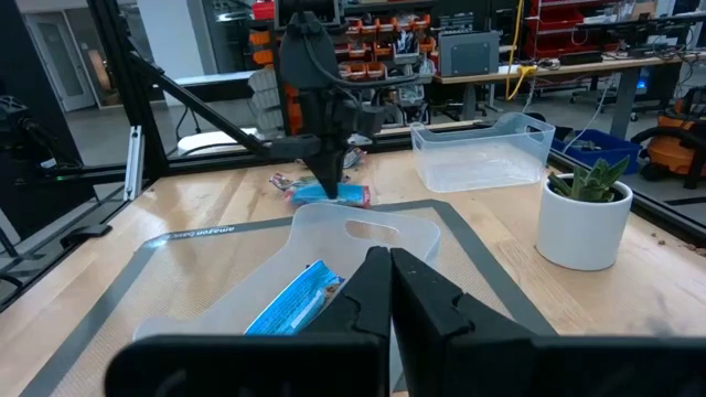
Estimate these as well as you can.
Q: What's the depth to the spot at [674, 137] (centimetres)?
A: Looks like 253.6 cm.
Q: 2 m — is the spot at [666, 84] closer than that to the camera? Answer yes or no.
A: no
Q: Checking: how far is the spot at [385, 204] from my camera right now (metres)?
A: That's 0.523 m.
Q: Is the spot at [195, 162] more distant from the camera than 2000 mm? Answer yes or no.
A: no
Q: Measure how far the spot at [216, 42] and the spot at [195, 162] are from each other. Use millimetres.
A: Just about 4783 mm.
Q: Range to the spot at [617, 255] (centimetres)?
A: The spot at [617, 255] sits about 35.2 cm away.
